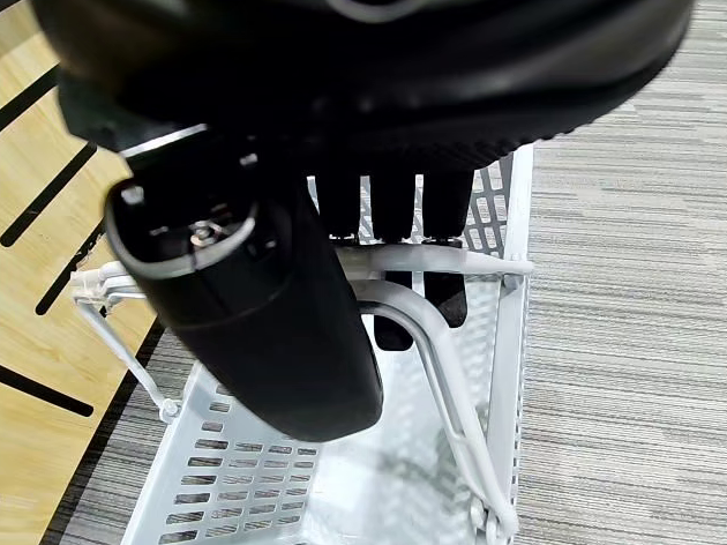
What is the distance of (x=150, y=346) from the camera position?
68.1 centimetres

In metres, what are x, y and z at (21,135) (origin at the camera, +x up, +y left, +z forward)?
(0.164, 0.412, 0.421)

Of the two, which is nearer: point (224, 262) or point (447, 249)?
point (224, 262)

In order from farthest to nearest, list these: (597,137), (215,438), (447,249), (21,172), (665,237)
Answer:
(597,137) → (665,237) → (21,172) → (215,438) → (447,249)

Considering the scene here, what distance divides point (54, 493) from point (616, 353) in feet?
2.939

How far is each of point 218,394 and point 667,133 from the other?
1275 mm

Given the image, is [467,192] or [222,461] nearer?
[467,192]

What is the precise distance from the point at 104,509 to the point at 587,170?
4.100ft

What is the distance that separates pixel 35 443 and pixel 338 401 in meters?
0.594

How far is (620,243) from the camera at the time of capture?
0.750m

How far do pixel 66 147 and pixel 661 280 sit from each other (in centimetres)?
102.5

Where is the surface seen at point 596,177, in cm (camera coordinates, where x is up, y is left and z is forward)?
(24.1, -58.9, 89.0)

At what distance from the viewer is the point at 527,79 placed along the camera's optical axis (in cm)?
5.1

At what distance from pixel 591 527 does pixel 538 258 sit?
1.584 feet

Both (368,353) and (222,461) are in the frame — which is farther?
(222,461)

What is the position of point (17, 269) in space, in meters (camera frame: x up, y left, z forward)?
(0.003, 0.420, 0.423)

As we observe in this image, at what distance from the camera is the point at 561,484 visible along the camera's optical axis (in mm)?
494

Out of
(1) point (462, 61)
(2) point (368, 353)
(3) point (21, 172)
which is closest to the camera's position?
(1) point (462, 61)

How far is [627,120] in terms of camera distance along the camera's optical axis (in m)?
1.027

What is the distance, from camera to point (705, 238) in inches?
28.75

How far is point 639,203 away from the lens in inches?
32.15

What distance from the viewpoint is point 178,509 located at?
0.237 metres

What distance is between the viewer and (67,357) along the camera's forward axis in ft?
1.604
